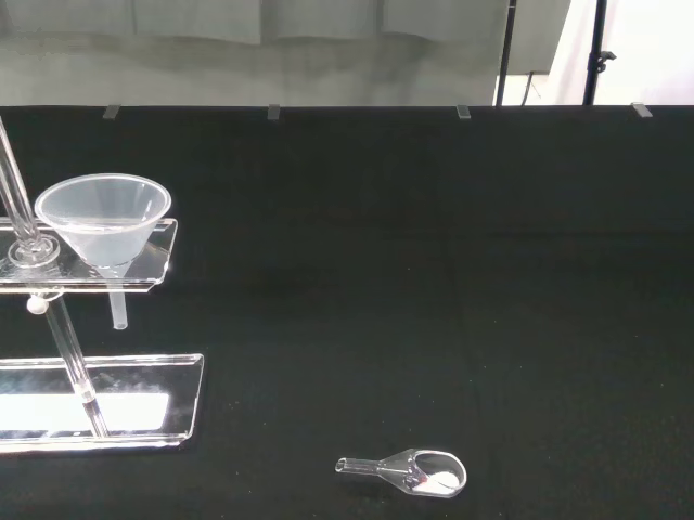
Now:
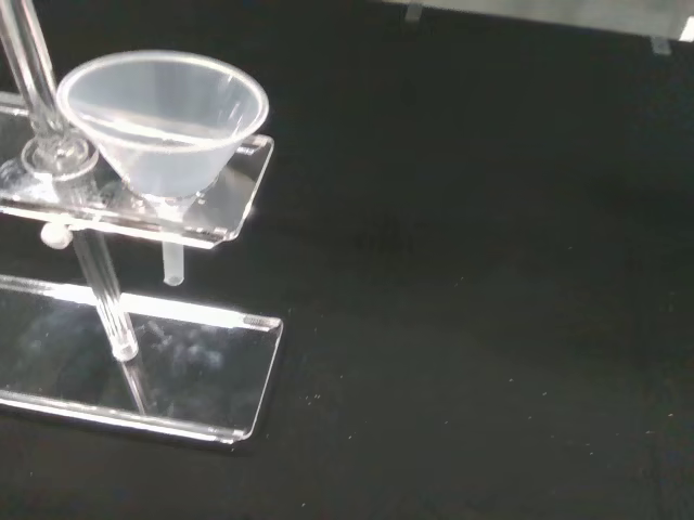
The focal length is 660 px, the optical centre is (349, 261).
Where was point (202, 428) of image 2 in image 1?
[154, 437]
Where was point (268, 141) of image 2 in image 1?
[173, 221]
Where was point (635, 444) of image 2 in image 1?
[463, 391]
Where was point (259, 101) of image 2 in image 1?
[165, 196]
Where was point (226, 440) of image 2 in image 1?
[173, 443]
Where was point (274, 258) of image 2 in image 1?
[190, 312]
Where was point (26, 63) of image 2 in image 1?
[10, 194]
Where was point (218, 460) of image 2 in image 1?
[169, 459]
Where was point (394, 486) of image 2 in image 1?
[300, 448]
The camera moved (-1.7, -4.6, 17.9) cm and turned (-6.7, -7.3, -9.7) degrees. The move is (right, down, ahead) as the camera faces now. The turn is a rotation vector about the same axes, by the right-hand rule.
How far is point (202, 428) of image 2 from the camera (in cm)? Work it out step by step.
In image 1: (154, 437)
Lens distortion: small
Corrected for the turn = (154, 437) rotated by (6.7, 7.3, 9.7) degrees = (226, 326)
Parallax in y = 326 - 428 = -102 px
Pixels from centre = 326 - 261 = 65 px
Depth = (focal length × move down - pixels from centre × move ahead) / parallax = (660 × (-4.6) - 65 × 17.9) / (-102) = (-3036 - 1163.5) / (-102) = -4199.5 / (-102) = 41.2 cm
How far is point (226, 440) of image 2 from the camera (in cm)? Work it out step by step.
In image 1: (173, 443)
Lens distortion: small
Corrected for the turn = (173, 443) rotated by (6.7, 7.3, 9.7) degrees = (243, 335)
Parallax in y = 335 - 440 = -105 px
Pixels from centre = 335 - 261 = 74 px
Depth = (focal length × move down - pixels from centre × move ahead) / parallax = (660 × (-4.6) - 74 × 17.9) / (-105) = (-3036 - 1324.6) / (-105) = -4360.6 / (-105) = 41.5 cm
